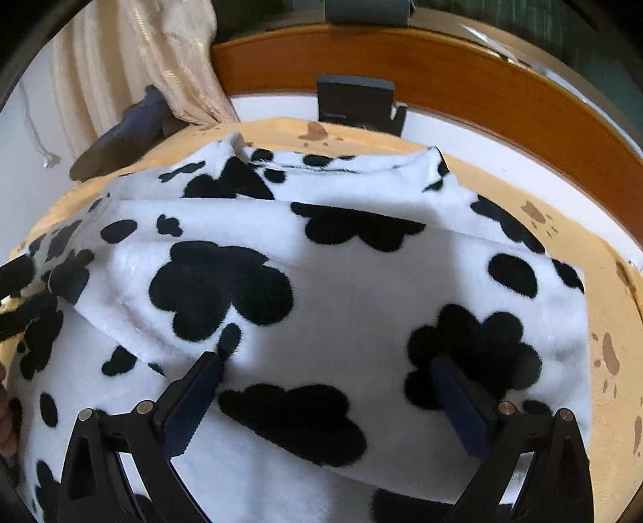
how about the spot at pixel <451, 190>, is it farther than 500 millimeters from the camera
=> no
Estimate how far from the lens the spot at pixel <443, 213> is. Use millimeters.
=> The spot at pixel <443, 213> sits about 172 millimeters away.
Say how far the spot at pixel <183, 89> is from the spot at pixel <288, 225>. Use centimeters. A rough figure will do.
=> approx 42 centimeters
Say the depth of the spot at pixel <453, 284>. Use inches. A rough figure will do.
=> Looks like 5 inches.
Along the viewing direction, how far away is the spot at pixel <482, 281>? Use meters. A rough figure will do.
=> The spot at pixel <482, 281> sits about 0.12 meters away.
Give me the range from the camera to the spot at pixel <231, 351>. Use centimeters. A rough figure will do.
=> The depth is 11 centimeters.
